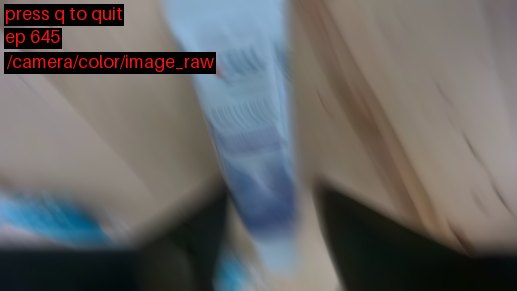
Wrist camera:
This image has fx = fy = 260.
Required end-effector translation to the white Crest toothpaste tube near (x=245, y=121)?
left: 0.01 meters, up: 0.04 meters and back: 0.02 meters

